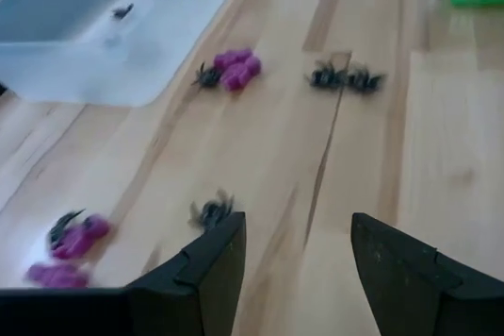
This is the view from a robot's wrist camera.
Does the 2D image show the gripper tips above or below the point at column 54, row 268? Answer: above
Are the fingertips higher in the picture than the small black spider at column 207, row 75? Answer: no
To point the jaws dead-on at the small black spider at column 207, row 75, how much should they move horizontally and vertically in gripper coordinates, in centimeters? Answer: left: 6.6 cm and up: 4.4 cm
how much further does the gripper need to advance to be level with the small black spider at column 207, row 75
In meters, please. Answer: 0.174 m
